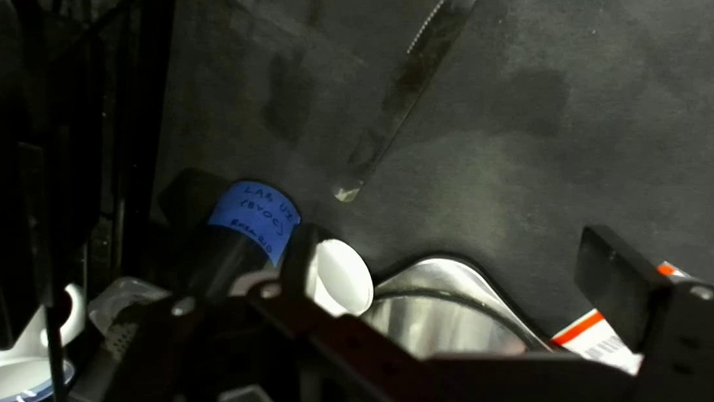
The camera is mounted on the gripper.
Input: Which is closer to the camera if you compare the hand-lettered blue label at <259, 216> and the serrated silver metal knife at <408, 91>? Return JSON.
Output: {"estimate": "serrated silver metal knife"}
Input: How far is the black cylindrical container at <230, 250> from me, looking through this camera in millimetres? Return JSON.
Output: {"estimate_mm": 286}
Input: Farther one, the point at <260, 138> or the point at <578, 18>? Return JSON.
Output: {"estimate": "point at <260, 138>"}
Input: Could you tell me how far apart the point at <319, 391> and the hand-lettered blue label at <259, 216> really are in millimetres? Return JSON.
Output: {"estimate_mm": 222}
